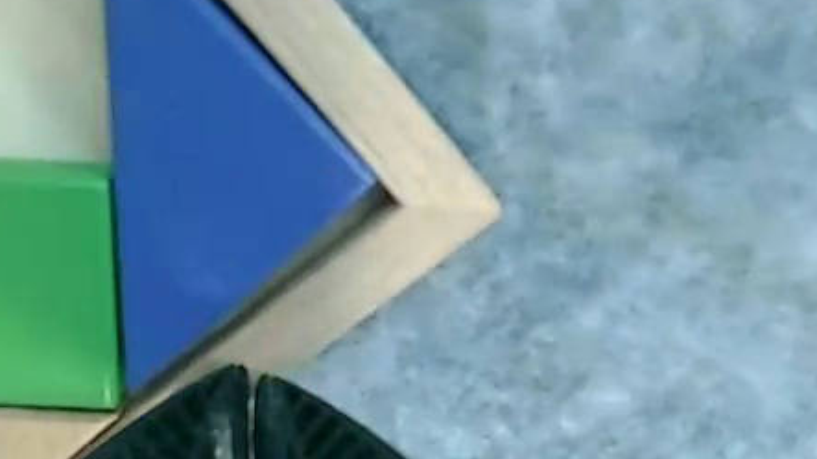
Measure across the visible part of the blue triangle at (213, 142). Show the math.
Physical size ≈ 2.9 cm
Opposite edges: (113, 147), (338, 137)
Size in the image = √((338 - 113)² + (147 - 137)²) = 225 px
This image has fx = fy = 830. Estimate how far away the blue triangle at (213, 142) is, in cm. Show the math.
Depth = focal length × physical size / size in the image = 830 × 2.9 / 225 = 10.7 cm
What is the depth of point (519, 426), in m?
0.132
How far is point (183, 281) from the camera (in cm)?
11.4
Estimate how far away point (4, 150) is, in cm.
11.5
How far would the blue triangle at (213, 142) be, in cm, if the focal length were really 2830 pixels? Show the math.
Depth = focal length × physical size / size in the image = 2830 × 2.9 / 225 = 36.5 cm
